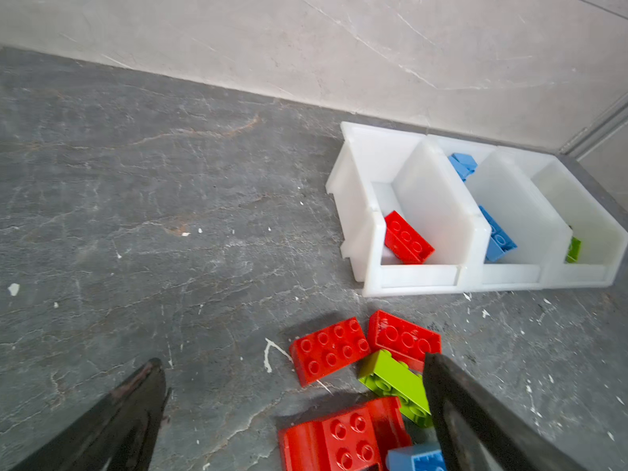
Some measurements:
Seen from the camera, does the blue rectangular plastic brick at column 418, row 460 have to move closer or farther to get over to the blue lego at column 500, row 243?
farther

From the gripper, is the red lego at column 408, row 245 toward the left or right edge of the image?
right

Which way along the image's horizontal axis does the red rectangular plastic brick at column 336, row 345 need to go to meet the blue lego at column 500, row 243? Reply with left or right.
right

does moving the blue lego at column 500, row 243 to the lime green plastic brick at column 387, row 375 mean bringing it closer to the camera or farther from the camera?
closer

